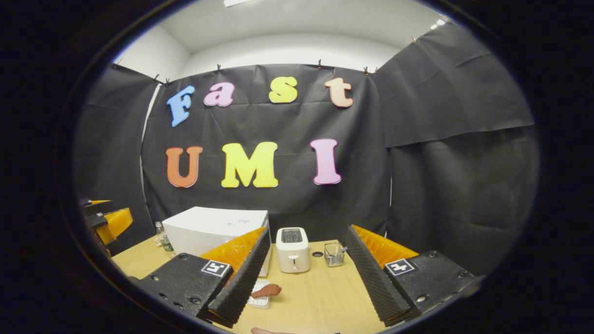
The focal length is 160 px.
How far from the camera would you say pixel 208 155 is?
893mm

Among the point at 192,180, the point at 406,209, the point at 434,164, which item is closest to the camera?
the point at 434,164

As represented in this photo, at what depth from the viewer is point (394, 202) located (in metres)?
0.821

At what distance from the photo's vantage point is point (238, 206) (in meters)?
0.881

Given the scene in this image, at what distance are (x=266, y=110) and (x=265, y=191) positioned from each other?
22.51 inches

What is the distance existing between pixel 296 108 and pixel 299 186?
55.5 centimetres

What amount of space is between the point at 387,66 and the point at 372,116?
514mm

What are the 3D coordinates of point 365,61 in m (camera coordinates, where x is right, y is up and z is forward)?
(0.607, 1.088, 0.996)

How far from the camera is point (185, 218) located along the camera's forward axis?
1.696 feet

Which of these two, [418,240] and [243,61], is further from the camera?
[243,61]

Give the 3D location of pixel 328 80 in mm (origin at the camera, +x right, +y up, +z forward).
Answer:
(222, 716, 956)

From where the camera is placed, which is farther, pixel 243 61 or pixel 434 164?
pixel 243 61

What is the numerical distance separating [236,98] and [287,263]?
1.108 m

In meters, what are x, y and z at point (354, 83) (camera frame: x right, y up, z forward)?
(0.428, 0.712, 0.950)

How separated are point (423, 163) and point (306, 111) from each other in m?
0.779

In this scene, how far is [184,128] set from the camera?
857 millimetres

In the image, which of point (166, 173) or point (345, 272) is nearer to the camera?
point (345, 272)

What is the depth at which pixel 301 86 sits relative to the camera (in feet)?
3.116

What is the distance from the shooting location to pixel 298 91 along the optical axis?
946 mm

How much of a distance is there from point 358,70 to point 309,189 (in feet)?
3.778

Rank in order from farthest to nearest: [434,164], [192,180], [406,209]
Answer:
[192,180], [406,209], [434,164]

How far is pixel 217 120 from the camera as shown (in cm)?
91.0

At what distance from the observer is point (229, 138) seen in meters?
0.917
